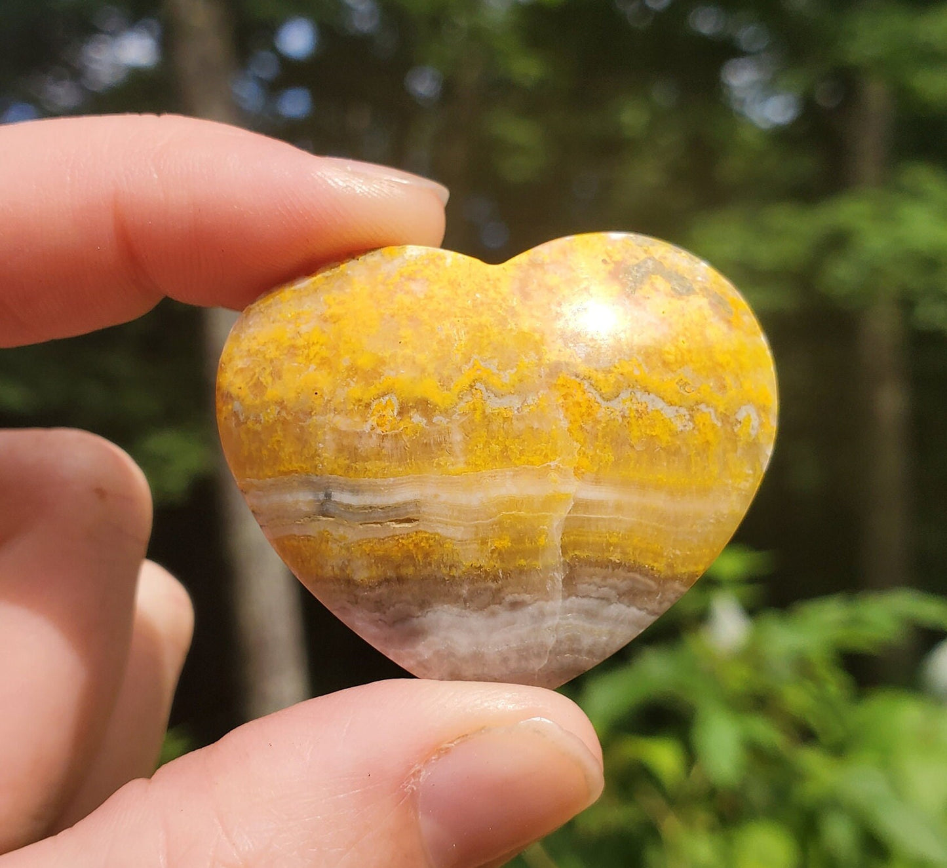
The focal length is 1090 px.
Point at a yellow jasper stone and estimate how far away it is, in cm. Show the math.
Location: (501, 445)
Edges: (228, 460), (774, 426)
Apparent size = sqrt((774 - 228)**2 + (460 - 426)**2) = 547 px
Physical size ~ 4.6 cm
Depth = focal length * physical size / apparent size = 1090 * 4.6 / 547 = 9.2 cm
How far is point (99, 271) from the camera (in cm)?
10.9
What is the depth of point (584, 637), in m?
0.094
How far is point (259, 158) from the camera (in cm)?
10.7
